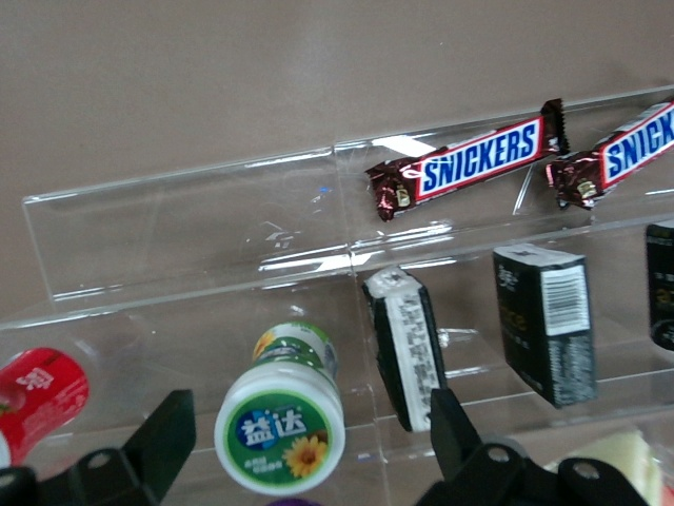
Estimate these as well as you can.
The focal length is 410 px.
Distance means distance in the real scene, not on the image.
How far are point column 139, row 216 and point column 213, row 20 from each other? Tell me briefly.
Somewhere around 6.3 inches.
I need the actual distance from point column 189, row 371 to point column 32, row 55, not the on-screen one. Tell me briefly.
Just about 10.8 inches.
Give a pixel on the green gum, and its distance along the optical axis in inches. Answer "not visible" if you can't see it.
column 280, row 433, 6.6 inches
